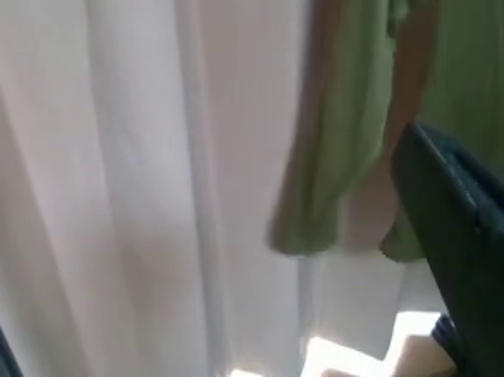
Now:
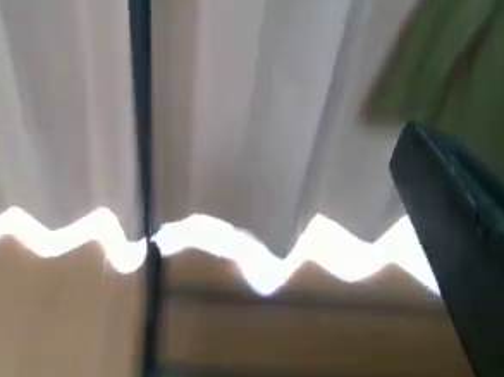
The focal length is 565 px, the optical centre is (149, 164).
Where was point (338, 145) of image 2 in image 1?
[229, 303]
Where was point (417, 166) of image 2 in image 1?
on the gripper
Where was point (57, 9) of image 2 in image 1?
out of view
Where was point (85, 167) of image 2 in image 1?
out of view
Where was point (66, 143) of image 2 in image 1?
out of view
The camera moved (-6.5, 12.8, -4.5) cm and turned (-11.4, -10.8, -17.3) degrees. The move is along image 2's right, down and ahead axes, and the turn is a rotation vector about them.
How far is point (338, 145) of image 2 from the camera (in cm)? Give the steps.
Same point in image 1: (229, 303)
Lens distortion: small
Corrected for the turn = (229, 303) rotated by (11.4, 10.8, 17.3) degrees = (307, 226)
Shift in y = 226 - 145 = 81 px
Pixels from centre = 226 - 164 = 62 px
Depth = (focal length * move down - pixels from centre * move ahead) / shift = (565 * 12.8 - 62 * (-4.5)) / 81 = (7232 - (-279)) / 81 = 7511 / 81 = 92.7 cm
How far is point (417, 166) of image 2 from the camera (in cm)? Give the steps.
Same point in image 1: it moves with the camera, so can't triangulate
Depth by eye ≈ 15.0 cm
